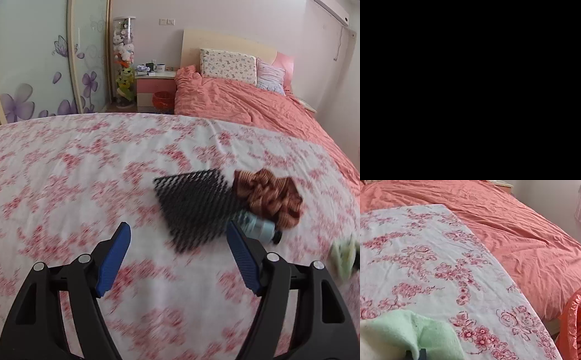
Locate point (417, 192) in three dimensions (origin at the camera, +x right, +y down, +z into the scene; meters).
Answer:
(-0.353, -0.603, 1.326)

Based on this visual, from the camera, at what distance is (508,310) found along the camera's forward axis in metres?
0.17

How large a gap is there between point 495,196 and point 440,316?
156.3cm

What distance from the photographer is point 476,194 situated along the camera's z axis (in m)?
1.48

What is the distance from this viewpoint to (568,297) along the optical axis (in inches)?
25.90

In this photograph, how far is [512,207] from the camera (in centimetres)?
137.9

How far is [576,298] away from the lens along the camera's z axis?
0.23 metres

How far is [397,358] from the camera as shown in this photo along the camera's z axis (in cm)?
9.7

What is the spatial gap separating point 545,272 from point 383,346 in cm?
71.3

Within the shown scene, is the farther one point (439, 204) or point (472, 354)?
point (439, 204)

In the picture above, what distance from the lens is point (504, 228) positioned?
1.01m

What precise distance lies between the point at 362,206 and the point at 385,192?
33.1 cm

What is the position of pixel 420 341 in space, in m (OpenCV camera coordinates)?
(-0.032, 0.047, 0.116)

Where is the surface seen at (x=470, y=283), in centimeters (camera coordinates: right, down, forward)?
(0.0, 1.4, 19.2)

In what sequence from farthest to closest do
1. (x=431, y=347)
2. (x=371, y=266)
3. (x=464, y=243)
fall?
(x=464, y=243)
(x=371, y=266)
(x=431, y=347)

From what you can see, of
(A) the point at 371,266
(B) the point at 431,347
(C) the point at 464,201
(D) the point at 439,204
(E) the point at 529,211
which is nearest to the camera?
(B) the point at 431,347

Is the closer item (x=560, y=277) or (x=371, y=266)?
(x=371, y=266)

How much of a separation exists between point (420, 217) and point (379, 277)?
161 millimetres

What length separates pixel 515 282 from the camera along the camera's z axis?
0.62 m

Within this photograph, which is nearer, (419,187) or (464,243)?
(464,243)

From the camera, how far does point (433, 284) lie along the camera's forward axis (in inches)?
7.09

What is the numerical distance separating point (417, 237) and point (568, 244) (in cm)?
105.8

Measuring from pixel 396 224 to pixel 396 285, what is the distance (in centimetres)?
14.1
